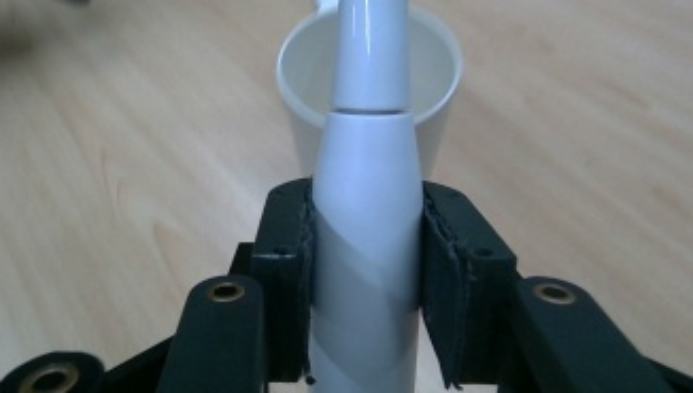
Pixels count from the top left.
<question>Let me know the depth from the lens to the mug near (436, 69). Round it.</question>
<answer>19 cm</answer>
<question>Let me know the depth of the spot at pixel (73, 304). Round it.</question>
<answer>24 cm</answer>
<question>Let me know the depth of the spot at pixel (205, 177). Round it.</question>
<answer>28 cm</answer>
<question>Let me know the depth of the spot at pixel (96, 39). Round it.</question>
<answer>35 cm</answer>
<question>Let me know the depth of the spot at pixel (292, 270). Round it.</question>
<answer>7 cm</answer>
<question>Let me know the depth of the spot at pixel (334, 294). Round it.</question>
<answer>9 cm</answer>
